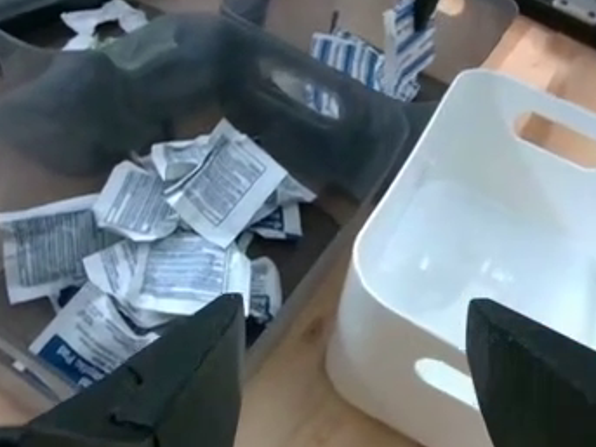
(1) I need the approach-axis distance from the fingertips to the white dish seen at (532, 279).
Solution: 225 mm
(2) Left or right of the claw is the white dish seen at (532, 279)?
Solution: right
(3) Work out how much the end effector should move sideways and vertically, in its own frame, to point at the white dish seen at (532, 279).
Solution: 129 mm right and 98 mm down
